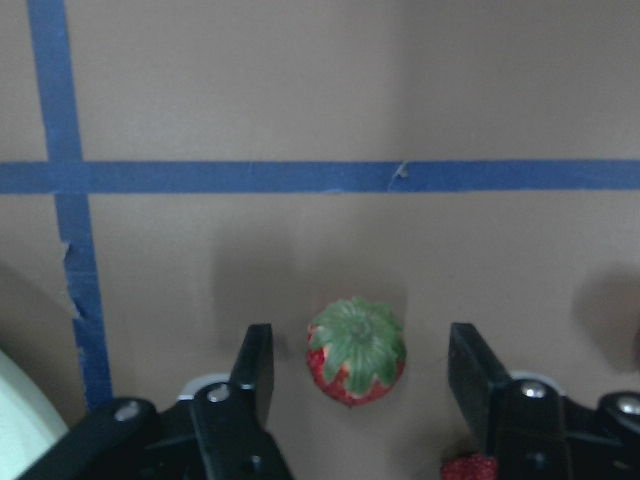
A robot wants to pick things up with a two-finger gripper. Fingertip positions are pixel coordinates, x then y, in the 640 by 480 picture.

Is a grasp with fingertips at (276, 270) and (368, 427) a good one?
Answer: Yes

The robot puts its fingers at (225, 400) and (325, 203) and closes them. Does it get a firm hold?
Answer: No

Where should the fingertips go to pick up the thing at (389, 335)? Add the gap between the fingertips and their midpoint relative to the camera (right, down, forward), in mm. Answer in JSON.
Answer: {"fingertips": [[297, 264], [395, 413]], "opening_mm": 63, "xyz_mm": [7, 33, 147]}

